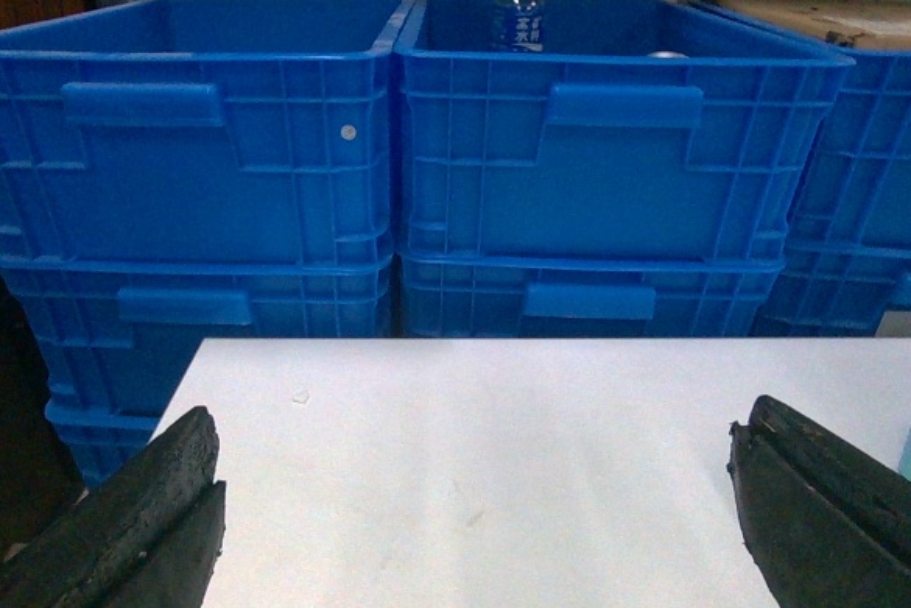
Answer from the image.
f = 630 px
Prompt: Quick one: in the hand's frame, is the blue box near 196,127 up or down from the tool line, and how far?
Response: 0.05 meters down

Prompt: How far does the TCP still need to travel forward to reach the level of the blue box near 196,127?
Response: 0.35 meters

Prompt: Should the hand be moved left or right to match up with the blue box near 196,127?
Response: left

